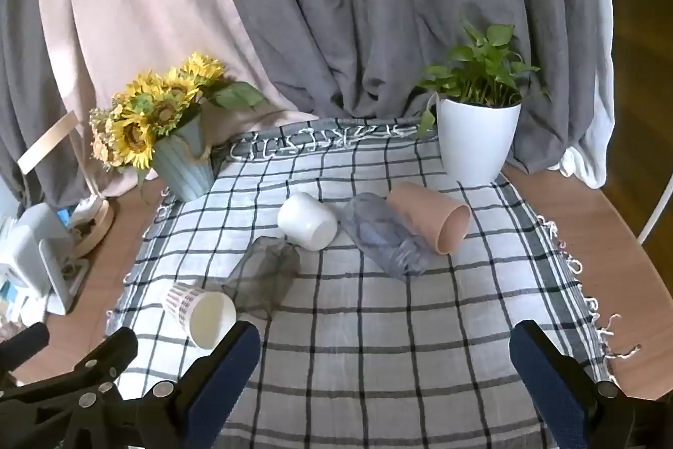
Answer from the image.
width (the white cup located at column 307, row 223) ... 0.084 m.
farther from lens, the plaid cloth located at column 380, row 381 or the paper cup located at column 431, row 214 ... The paper cup.
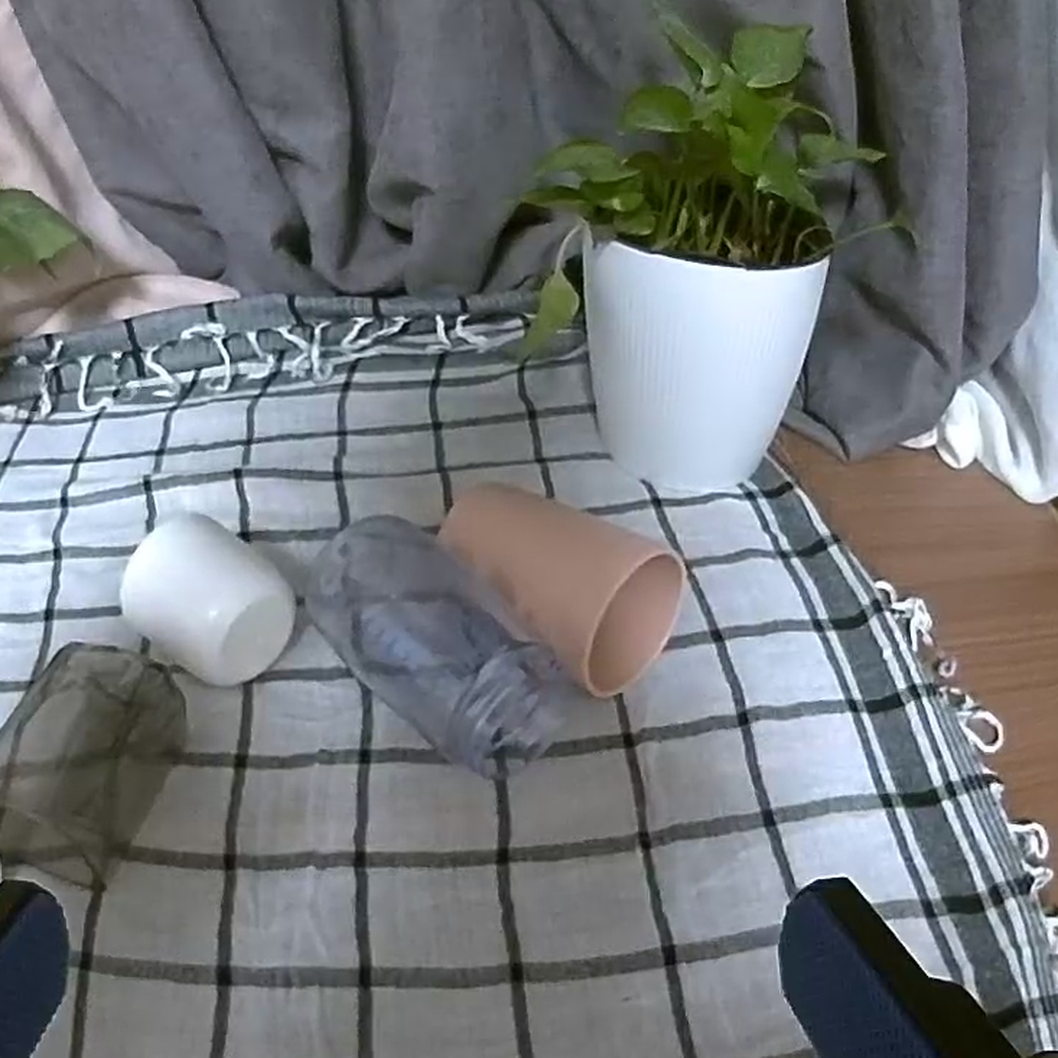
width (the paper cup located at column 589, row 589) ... 0.060 m.
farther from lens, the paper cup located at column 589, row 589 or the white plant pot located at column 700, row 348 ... The white plant pot.
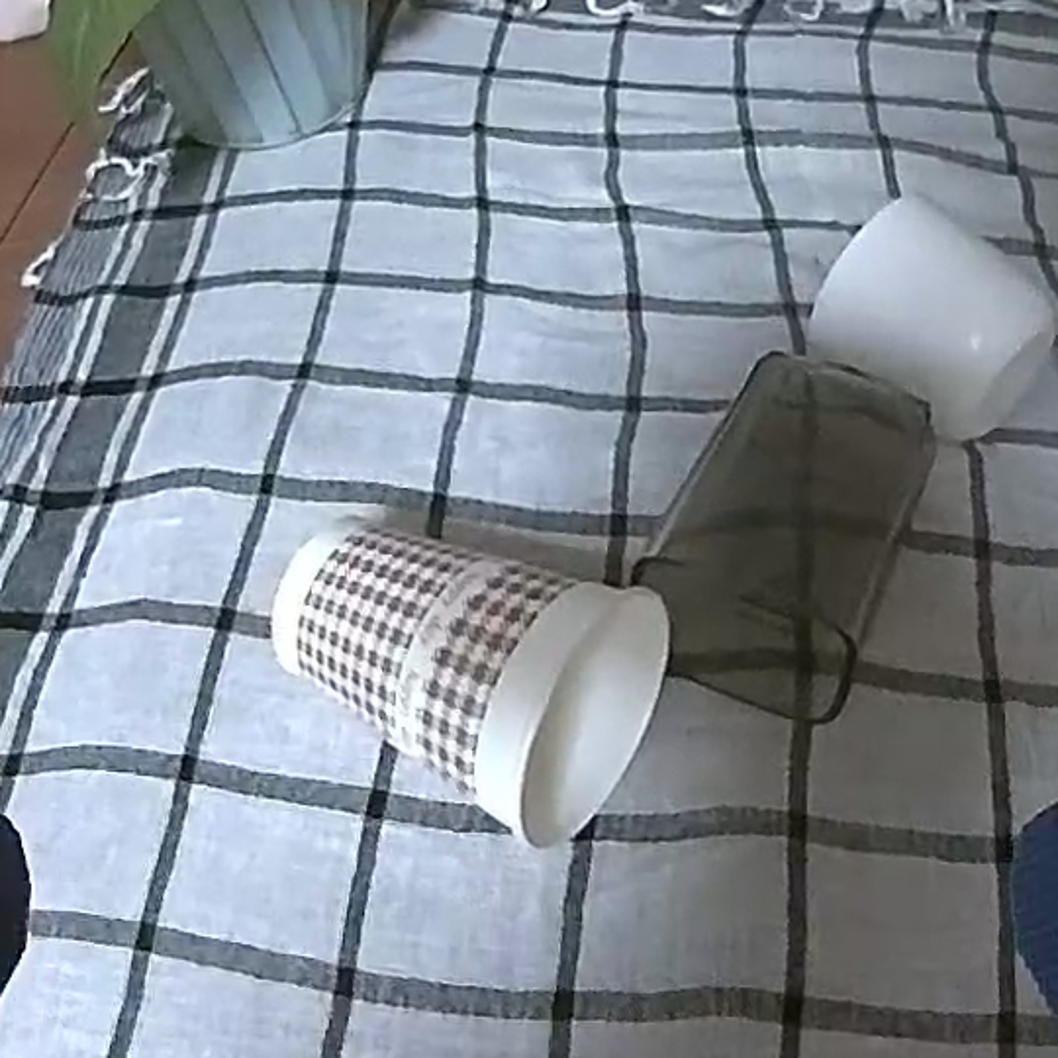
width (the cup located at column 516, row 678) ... 0.058 m.
